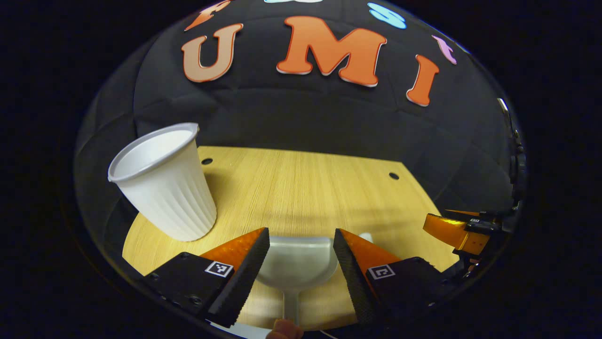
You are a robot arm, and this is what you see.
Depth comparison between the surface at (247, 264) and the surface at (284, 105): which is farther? It's the surface at (284, 105).
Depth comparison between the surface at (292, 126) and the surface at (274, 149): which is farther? It's the surface at (274, 149).
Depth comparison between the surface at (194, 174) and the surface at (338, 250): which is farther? It's the surface at (194, 174).
